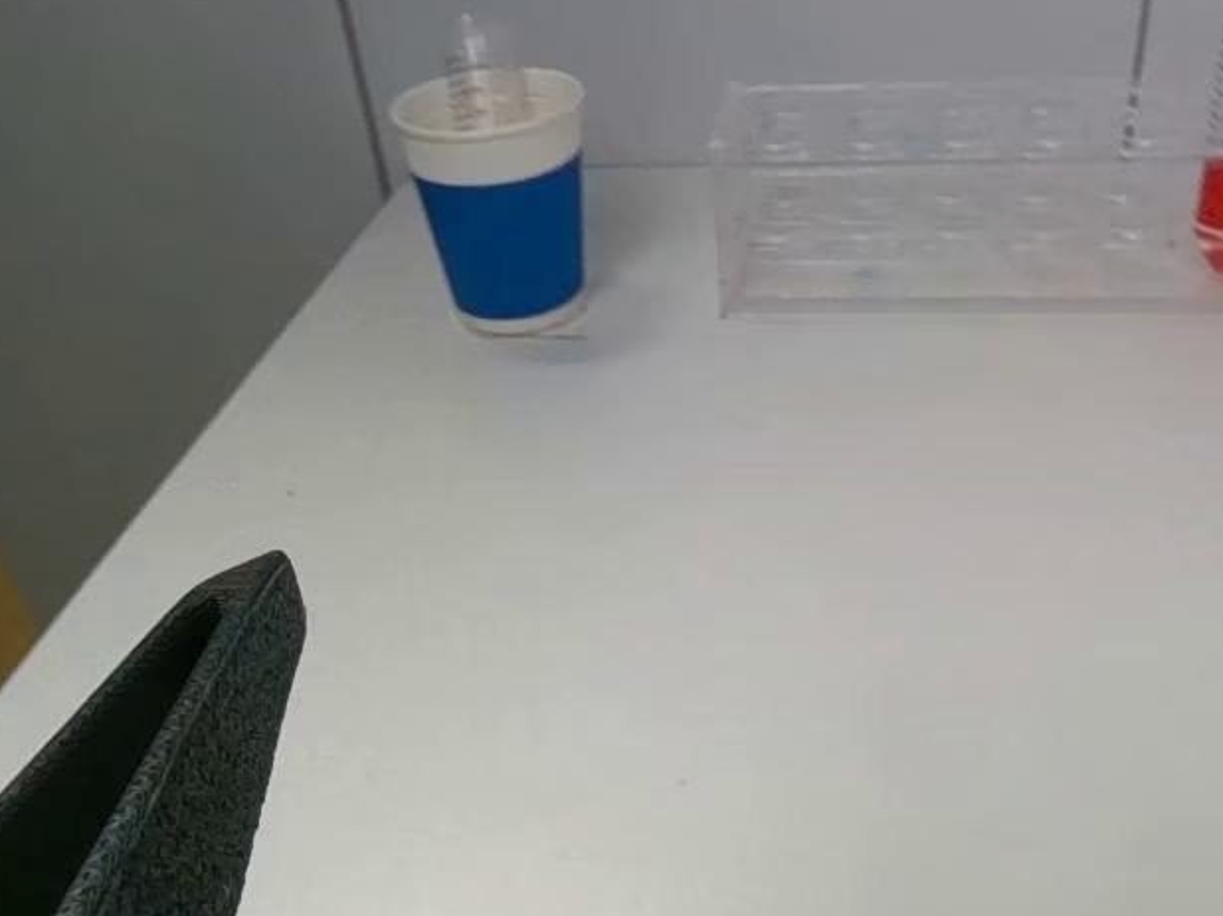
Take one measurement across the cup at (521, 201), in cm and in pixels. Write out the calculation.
Physical size ~ 6.5 cm
Edge pixels: (426, 213), (581, 194)
Size in the image = sqrt((581 - 426)**2 + (213 - 194)**2) = 156 px
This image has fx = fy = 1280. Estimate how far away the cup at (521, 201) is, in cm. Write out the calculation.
Distance = focal length * physical size / size in the image = 1280 * 6.5 / 156 = 53.3 cm
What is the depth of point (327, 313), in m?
0.597
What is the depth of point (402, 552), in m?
0.449
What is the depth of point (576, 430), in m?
0.502
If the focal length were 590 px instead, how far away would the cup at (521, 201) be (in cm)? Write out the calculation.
Distance = focal length * physical size / size in the image = 590 * 6.5 / 156 = 24.6 cm
